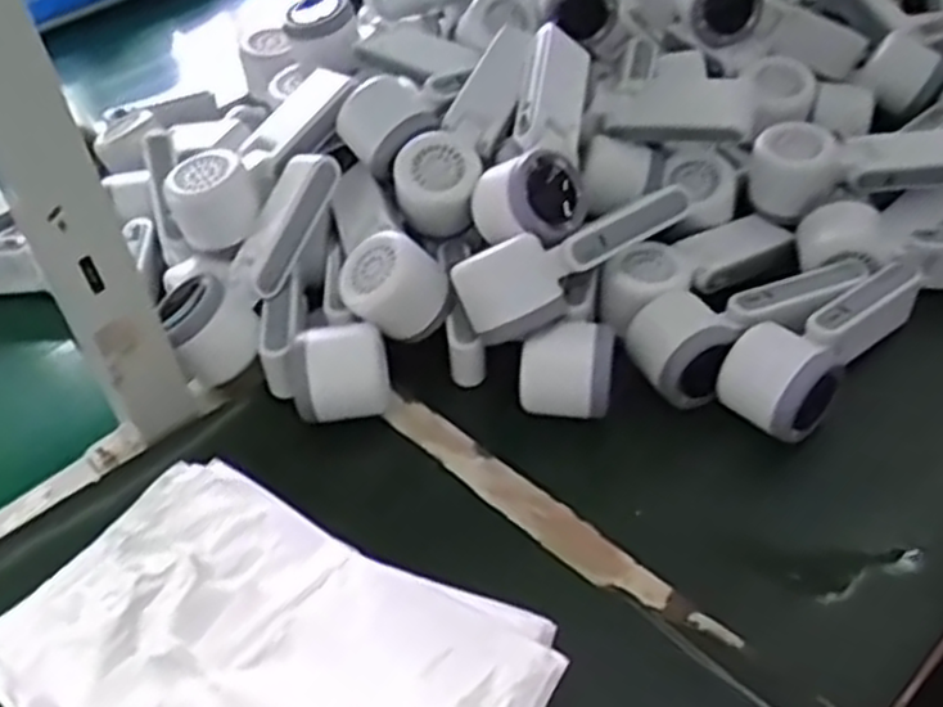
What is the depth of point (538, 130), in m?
0.589
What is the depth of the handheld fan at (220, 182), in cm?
66.2
